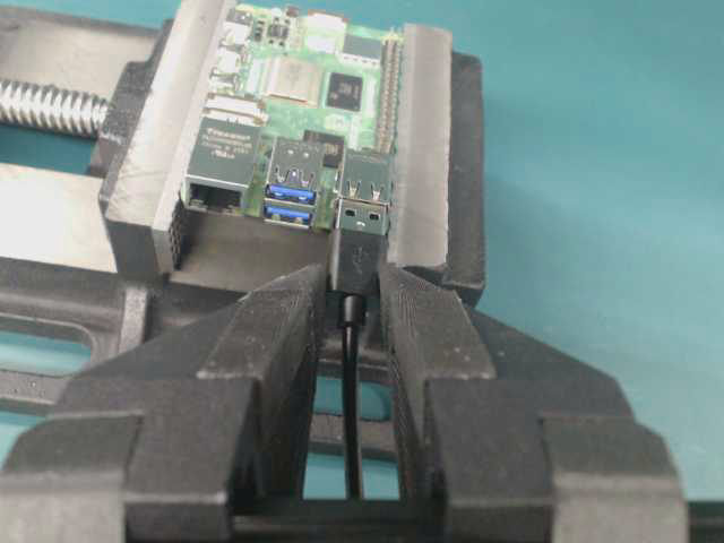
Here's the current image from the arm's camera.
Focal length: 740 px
### how far the spot at <524, 208> from the spot at <87, 158>
Use centimeters. Use a full sentence.
The straight-line distance between the spot at <524, 208> and the spot at <87, 158> is 16.9 cm.

### how far apart the spot at <475, 105> and the spot at <141, 405>
Use centimeters. Use a full sentence.
The estimated distance from the spot at <141, 405> to the spot at <475, 105> is 19.5 cm.

### Which is closest to the camera between the spot at <141, 405> and the spot at <87, 158>? Use a full sentence.
The nearer to the camera, of the spot at <141, 405> and the spot at <87, 158>, is the spot at <141, 405>.

### Work out how far the spot at <475, 105> is from the camera's viewpoint. Use centimeters. Use a full sentence.
The distance from the camera to the spot at <475, 105> is 24.9 cm.

